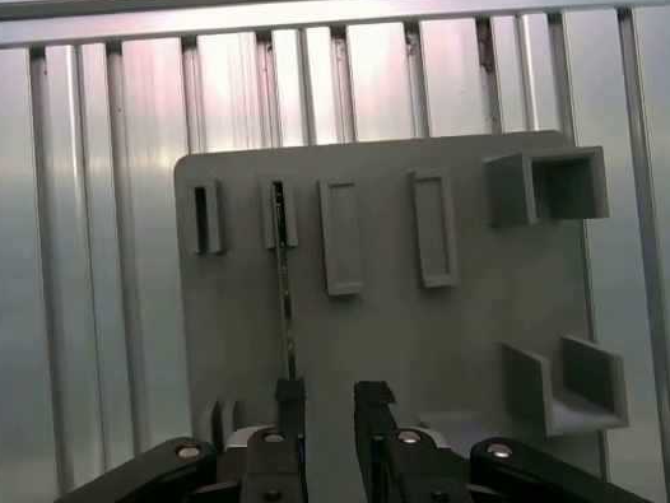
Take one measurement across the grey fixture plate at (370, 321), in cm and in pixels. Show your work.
True size ≈ 20.6 cm
Opposite edges: (187, 334), (586, 304)
Size in the image = √((586 - 187)² + (334 - 304)²) = 400 px
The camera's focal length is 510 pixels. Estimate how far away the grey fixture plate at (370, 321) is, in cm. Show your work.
Depth = focal length × true size / size in the image = 510 × 20.6 / 400 = 26.3 cm
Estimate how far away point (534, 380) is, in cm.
22.7
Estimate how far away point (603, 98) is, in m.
0.272
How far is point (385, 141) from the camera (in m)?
0.260
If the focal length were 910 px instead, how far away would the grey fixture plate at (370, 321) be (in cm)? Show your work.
Depth = focal length × true size / size in the image = 910 × 20.6 / 400 = 46.9 cm
